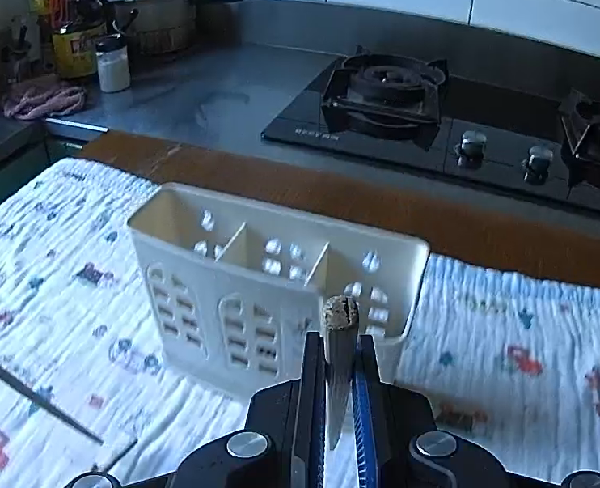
From the viewpoint, the spot at (356, 85) is farther than the spot at (348, 264) by approximately 504 mm.
Relative to the camera, the spot at (172, 405) sits at a depth of 371 mm.
The depth of the spot at (14, 393) is 363 mm.
From where the picture was taken, the spot at (361, 242) is about 324 mm away.
The spot at (518, 88) has a depth from the camera of 969 mm.
The segment joining the spot at (348, 264) and the spot at (356, 85) has a length of 585 mm.
